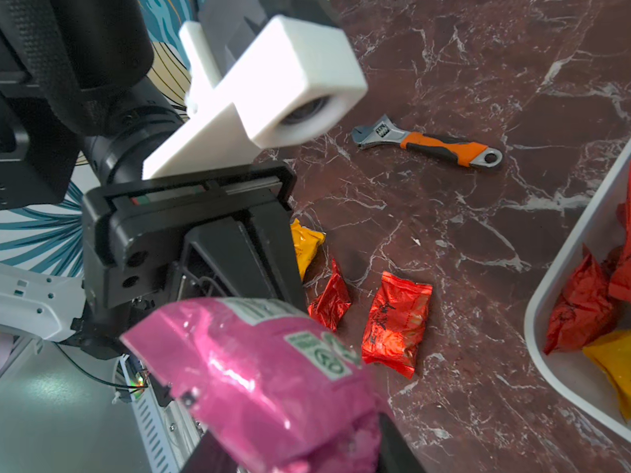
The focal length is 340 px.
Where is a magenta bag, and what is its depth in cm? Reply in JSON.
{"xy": [265, 375], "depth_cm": 7.1}
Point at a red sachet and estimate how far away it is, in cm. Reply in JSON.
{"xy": [398, 311], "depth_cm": 35.7}
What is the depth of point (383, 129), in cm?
47.3
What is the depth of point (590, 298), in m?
0.256
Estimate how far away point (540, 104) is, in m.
0.387
